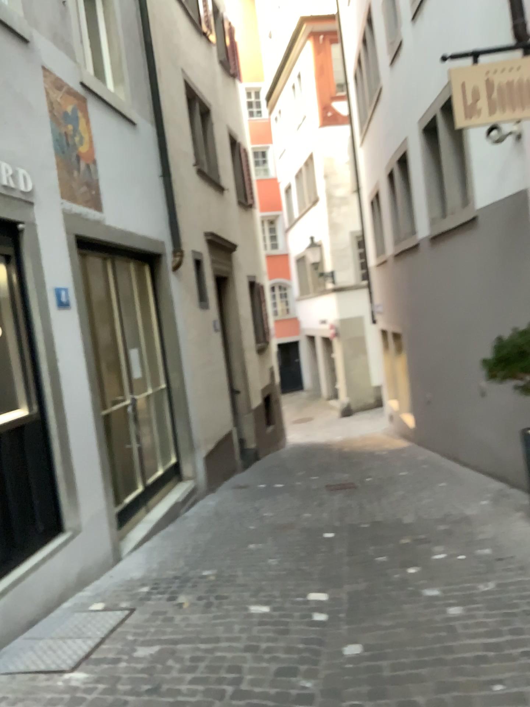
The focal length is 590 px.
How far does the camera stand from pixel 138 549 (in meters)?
4.71

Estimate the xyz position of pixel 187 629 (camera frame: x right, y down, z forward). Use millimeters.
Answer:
(-398, 1484, 3098)

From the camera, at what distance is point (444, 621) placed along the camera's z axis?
2.87 m

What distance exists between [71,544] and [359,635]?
6.54 feet

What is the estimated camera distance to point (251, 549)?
440 centimetres

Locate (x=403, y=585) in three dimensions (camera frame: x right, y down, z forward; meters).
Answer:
(0.80, 1.37, 3.40)

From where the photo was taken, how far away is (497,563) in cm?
353

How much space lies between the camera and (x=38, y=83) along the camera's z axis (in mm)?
4016

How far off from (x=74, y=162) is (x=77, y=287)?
0.99 m

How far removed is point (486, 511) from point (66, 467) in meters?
3.22

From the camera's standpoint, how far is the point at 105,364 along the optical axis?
477cm

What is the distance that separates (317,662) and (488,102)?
3517 millimetres

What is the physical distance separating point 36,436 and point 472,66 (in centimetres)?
373

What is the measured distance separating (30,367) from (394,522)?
2.99m

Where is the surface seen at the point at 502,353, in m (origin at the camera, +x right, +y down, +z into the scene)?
(1.71, 0.06, 4.23)

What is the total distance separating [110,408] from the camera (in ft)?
15.4

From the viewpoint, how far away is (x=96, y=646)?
3.01 meters

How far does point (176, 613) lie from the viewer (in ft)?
10.9
